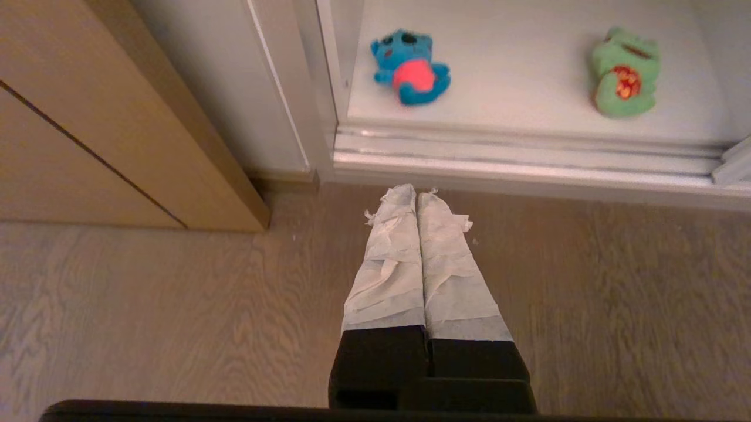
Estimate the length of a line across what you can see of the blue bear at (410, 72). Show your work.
Physical size ≈ 15.0 cm
Edge pixels: (389, 35), (428, 102)
Size in pixels = √((428 − 389)² + (102 − 35)²) = 78 px
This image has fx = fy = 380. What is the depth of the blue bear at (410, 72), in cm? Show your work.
Depth = focal length × physical size ÷ size in pixels = 380 × 15.0 ÷ 78 = 73.1 cm
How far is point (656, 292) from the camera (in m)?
0.681
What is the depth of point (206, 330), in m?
0.664
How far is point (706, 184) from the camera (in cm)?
69.1
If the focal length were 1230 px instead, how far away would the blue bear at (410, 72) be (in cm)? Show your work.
Depth = focal length × physical size ÷ size in pixels = 1230 × 15.0 ÷ 78 = 236.5 cm
